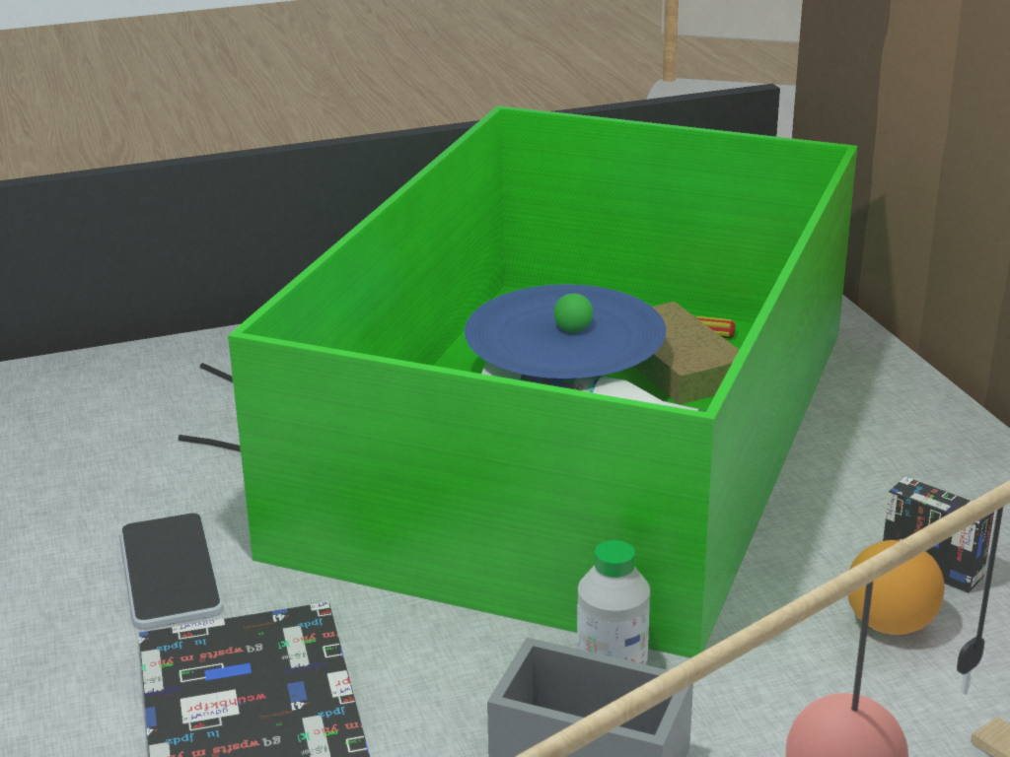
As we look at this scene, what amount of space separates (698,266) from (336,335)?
0.489 m

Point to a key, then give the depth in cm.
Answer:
(969,660), 91.3 cm

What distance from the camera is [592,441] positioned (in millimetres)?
1177

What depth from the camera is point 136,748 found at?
1.154 metres

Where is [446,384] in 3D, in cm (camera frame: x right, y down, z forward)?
(-4.5, 0.5, 120.2)

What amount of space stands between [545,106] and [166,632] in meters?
3.532

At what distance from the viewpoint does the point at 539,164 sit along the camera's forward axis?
1754 millimetres

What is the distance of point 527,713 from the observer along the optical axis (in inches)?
42.68

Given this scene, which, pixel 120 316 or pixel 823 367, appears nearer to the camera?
pixel 823 367

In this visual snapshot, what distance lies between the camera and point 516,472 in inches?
47.87

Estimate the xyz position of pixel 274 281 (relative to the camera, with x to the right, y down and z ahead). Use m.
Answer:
(-0.265, -0.112, 1.800)

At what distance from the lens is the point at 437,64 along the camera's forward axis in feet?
16.414

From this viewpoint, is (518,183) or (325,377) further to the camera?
(518,183)

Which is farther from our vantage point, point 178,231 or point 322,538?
point 178,231

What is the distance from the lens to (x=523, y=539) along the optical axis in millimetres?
1244

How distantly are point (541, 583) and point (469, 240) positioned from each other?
55.9cm

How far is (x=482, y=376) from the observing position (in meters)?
1.192

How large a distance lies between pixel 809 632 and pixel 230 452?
0.590 meters

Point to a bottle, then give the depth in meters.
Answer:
[613, 605], 1.166 meters
